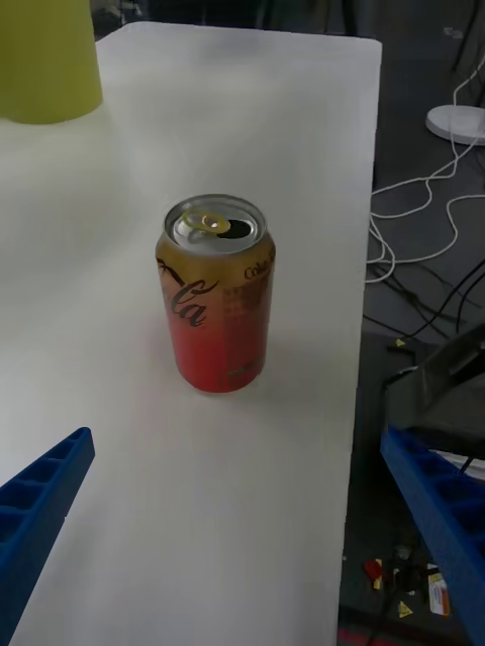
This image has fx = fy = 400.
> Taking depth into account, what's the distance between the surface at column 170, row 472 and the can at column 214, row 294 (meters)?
roughly 0.120 m
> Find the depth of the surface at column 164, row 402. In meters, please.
roughly 0.279 m
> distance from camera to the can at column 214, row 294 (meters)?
roughly 0.202 m
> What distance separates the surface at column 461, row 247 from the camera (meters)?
roughly 1.602 m
